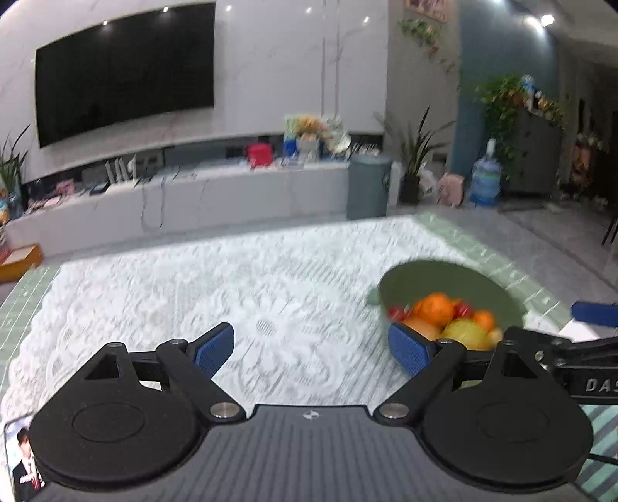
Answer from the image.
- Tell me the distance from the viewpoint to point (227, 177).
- 153.7 cm
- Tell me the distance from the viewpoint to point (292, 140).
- 177.9 cm
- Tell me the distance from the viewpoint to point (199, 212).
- 157.3 cm
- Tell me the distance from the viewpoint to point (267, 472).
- 4.2 cm
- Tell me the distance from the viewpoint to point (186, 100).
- 138.2 cm
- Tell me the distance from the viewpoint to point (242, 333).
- 38.3 cm
